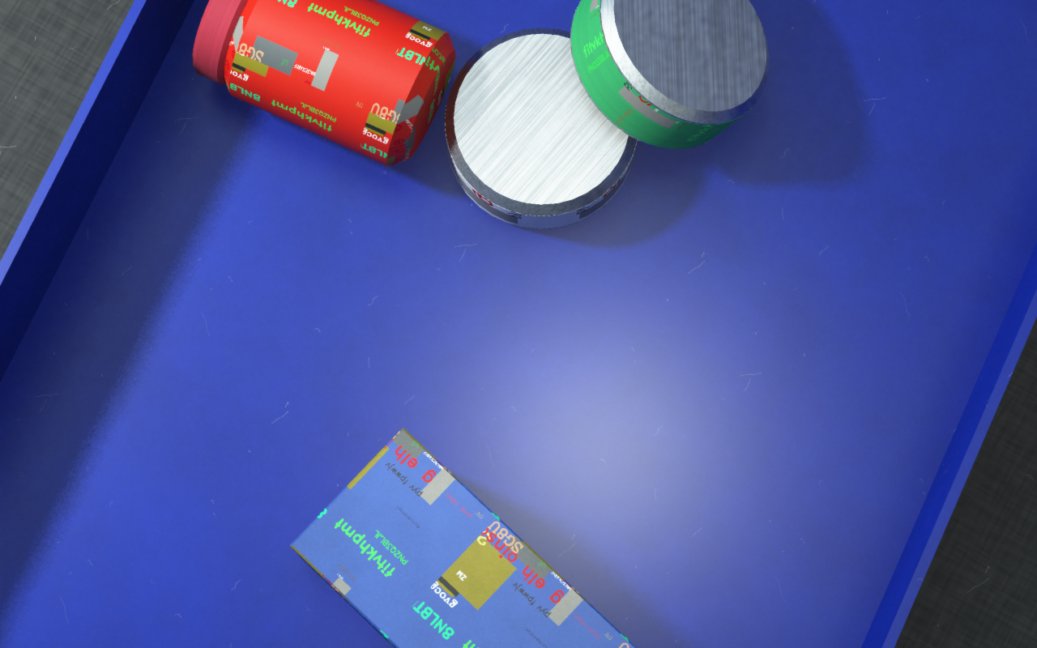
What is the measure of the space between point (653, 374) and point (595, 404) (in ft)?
0.096

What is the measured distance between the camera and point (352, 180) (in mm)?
1104

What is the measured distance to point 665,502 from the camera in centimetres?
107.7

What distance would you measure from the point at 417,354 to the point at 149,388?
119 millimetres

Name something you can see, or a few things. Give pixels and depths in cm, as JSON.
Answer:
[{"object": "can", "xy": [532, 134], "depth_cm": 107.2}]

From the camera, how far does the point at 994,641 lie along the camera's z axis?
42.12 inches

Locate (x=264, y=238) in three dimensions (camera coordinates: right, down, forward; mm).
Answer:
(-113, -38, 1098)

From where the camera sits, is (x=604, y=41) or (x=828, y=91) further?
(x=828, y=91)

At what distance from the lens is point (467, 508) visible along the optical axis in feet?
3.290

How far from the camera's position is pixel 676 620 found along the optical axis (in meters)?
1.068

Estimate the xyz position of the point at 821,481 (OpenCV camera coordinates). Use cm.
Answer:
(13.3, 6.9, 107.9)

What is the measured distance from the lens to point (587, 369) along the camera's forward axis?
108.8cm

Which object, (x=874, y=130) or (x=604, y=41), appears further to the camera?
(x=874, y=130)

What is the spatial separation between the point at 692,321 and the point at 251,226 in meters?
0.201

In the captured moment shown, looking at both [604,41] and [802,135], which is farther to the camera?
[802,135]

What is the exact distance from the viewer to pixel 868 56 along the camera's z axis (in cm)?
111.5

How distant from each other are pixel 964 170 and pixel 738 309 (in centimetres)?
12.1

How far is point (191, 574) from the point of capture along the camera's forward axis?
1071mm
